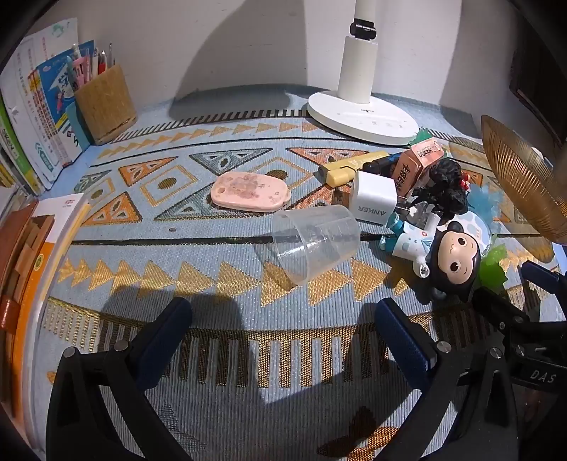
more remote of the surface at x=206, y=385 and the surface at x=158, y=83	The surface at x=158, y=83
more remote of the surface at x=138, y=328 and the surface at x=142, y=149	The surface at x=142, y=149
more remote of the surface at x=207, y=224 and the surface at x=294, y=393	The surface at x=207, y=224
